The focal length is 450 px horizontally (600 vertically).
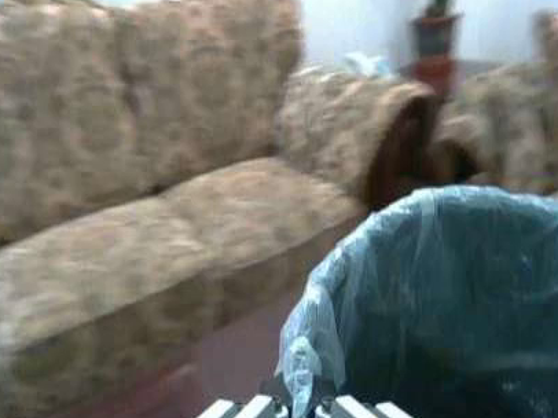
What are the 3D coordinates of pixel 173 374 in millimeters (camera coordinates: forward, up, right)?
(806, -227, -193)

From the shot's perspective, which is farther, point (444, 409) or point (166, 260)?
point (166, 260)

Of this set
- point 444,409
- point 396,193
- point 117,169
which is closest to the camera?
point 444,409

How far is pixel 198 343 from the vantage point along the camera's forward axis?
86.8 cm

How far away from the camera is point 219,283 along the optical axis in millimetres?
1255

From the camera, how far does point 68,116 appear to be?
1.584m

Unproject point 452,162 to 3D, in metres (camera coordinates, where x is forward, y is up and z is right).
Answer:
(1.493, 0.114, 0.574)

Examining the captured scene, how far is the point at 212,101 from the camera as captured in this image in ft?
5.889

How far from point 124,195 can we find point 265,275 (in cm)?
68.0

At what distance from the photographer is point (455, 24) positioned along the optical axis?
2.447 m

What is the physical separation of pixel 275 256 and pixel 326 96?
0.609 metres

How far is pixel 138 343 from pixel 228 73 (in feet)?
3.137

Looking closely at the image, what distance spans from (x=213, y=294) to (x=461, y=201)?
1.057 meters

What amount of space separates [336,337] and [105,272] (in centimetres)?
110.8

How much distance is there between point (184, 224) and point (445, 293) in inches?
50.16

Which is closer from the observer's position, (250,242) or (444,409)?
(444,409)

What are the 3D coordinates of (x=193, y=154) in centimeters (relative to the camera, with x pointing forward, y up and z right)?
(177.6, 16.1, -34.1)

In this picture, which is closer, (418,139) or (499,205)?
(499,205)

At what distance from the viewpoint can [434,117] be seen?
1584 mm

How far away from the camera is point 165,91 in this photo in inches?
67.82

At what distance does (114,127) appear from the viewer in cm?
165.9

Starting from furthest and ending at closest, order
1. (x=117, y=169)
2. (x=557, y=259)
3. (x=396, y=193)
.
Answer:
(x=117, y=169) → (x=396, y=193) → (x=557, y=259)

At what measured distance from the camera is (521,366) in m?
0.259
